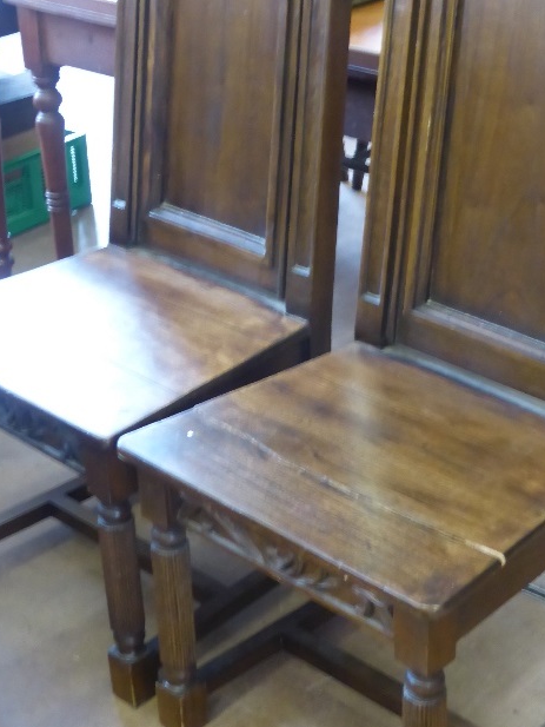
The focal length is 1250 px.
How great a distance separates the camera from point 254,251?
177cm

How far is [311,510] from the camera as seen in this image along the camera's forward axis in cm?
133

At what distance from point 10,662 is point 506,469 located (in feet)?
2.69

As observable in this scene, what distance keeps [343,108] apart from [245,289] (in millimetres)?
316

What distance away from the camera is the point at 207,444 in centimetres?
145

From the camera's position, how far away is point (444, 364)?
1.60 meters

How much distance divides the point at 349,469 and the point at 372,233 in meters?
0.37

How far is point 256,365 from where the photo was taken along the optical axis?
5.43 feet

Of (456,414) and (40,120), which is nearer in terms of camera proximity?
(456,414)

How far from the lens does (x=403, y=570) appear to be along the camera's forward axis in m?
1.23

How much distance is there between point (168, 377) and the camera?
160cm

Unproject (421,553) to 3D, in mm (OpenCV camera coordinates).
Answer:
(150, 189, 1258)

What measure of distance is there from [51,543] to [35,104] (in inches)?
33.2

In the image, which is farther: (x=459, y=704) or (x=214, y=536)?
(x=459, y=704)

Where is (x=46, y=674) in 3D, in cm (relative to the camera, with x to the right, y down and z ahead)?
(-32, 44, 178)

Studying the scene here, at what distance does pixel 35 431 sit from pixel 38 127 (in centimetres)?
96

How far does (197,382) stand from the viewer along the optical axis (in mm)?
1586

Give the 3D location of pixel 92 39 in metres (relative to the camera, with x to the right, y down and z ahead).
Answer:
(-0.32, -0.58, 2.22)

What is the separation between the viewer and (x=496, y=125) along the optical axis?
146 cm

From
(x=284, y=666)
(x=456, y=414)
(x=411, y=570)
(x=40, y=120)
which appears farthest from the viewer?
(x=40, y=120)

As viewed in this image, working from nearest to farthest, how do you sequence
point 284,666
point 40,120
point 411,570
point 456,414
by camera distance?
point 411,570, point 456,414, point 284,666, point 40,120

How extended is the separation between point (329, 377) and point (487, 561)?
408 millimetres
